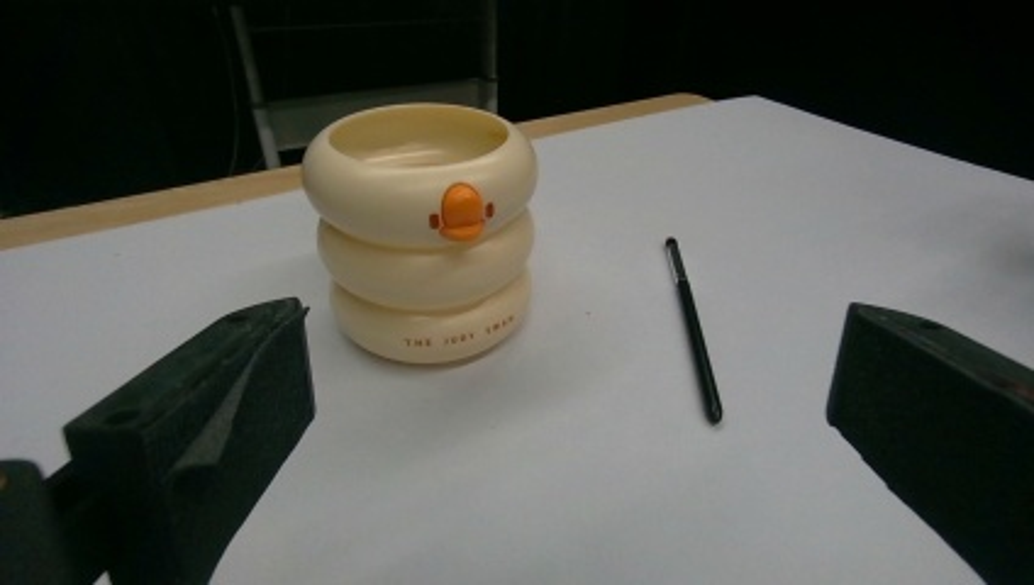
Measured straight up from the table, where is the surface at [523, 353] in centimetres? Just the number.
0.0
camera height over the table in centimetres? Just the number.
18.2
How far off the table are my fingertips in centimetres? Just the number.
10.9
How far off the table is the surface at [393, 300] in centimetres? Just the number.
4.3
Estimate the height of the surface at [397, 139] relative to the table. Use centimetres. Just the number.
8.3
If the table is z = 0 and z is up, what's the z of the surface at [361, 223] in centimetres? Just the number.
7.9
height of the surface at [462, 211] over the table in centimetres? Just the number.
8.7
